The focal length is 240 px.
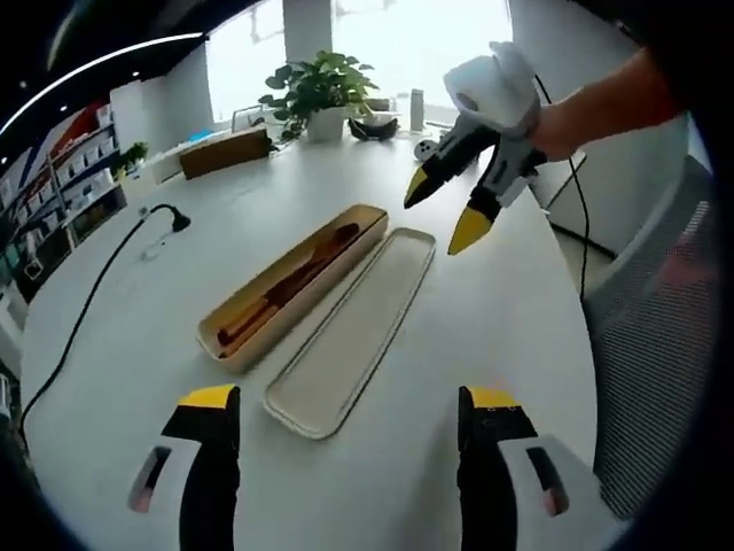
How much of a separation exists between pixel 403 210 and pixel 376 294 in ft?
0.56

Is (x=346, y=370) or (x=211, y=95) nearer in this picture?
(x=346, y=370)

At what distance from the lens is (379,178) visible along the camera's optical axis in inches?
17.47

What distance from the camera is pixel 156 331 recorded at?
179mm

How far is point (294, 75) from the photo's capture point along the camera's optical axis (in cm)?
60.3

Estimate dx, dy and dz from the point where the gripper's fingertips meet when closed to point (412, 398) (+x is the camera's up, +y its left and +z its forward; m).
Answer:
(-0.031, -0.038, 0.020)

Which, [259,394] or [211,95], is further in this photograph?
[211,95]

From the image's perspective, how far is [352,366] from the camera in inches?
6.49

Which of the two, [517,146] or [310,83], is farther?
[310,83]

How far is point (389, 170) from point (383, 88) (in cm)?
214.2

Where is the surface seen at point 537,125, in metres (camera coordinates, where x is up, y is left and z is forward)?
(0.132, -0.155, 0.136)

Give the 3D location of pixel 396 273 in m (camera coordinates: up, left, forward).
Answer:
(0.003, -0.037, 0.237)

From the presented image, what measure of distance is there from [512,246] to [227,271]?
0.35m

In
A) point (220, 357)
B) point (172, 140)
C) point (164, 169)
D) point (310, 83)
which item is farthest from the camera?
point (172, 140)

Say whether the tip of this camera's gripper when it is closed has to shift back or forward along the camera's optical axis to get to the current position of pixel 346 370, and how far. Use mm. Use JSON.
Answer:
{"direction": "forward", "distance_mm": 39}

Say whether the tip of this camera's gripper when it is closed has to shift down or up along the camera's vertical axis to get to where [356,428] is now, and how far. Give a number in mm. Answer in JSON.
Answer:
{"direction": "down", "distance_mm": 44}

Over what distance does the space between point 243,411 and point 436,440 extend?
0.13 meters

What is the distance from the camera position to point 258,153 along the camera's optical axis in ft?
2.11

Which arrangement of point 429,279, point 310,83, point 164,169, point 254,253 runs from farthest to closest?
point 164,169 → point 310,83 → point 254,253 → point 429,279

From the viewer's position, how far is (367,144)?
2.324ft

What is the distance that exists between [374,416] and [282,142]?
30.85 inches

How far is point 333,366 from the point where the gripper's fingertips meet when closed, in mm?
45

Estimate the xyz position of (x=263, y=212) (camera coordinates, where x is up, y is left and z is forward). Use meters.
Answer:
(0.100, 0.149, 0.349)

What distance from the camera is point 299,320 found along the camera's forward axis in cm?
19.6

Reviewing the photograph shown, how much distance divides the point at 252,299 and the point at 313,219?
16.3cm

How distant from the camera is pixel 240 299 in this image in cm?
18.8

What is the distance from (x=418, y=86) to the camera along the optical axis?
5.684ft
